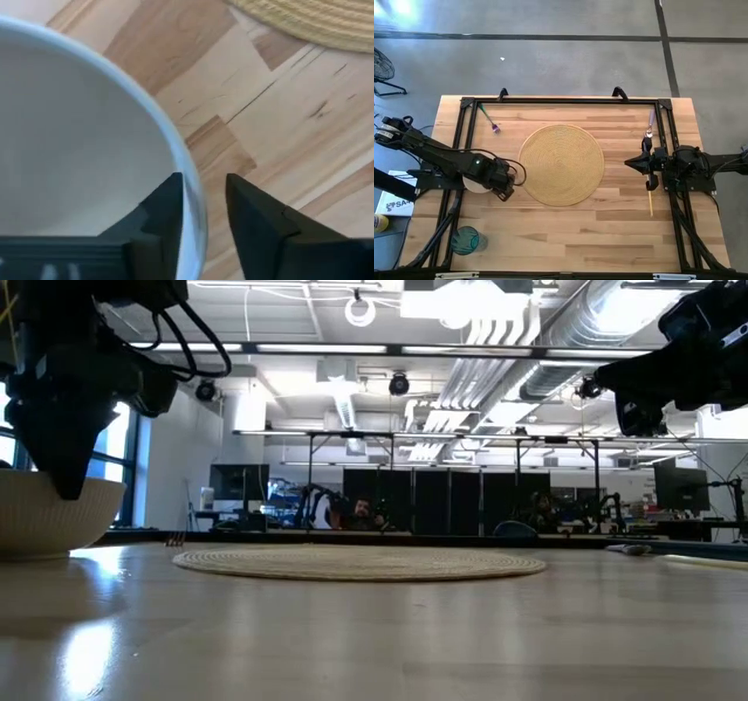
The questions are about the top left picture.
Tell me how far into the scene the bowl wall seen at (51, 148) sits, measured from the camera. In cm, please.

~15.1cm

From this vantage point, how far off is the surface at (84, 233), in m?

~0.168m

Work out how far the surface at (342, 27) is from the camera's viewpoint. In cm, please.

~14.2cm

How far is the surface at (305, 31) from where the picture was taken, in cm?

~14.2cm

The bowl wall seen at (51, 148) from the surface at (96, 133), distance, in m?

~0.030m

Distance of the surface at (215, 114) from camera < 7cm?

Nope

